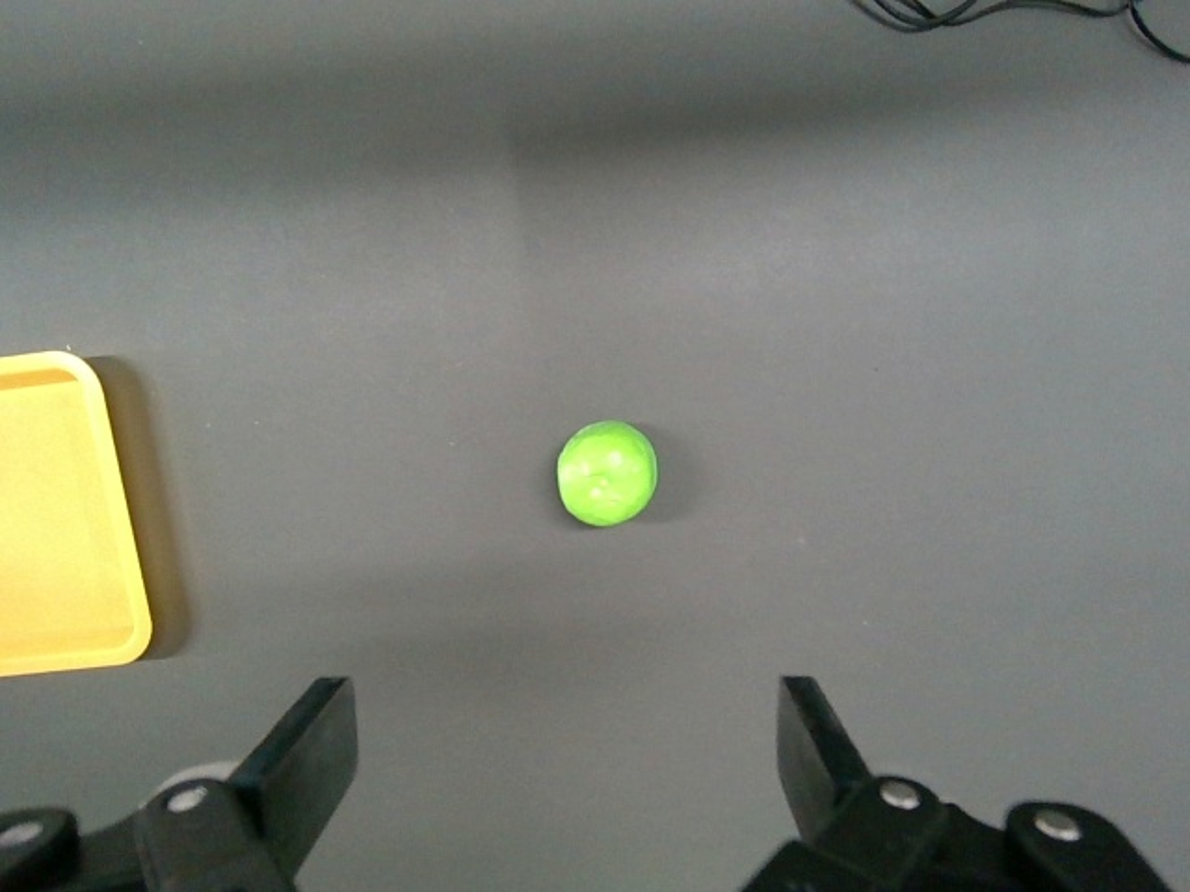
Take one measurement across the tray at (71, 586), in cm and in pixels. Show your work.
True span ≈ 26.6 cm
Edges: (75, 357), (75, 668)
Span in the image = 668 − 357 = 311 px
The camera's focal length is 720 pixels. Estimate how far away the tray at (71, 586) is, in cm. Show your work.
Depth = focal length × true span ÷ span in the image = 720 × 26.6 ÷ 311 = 61.6 cm
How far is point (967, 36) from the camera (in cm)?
52.0
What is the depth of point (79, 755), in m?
0.65
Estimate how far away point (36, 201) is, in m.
0.58
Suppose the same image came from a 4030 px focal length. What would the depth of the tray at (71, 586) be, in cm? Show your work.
Depth = focal length × true span ÷ span in the image = 4030 × 26.6 ÷ 311 = 344.7 cm
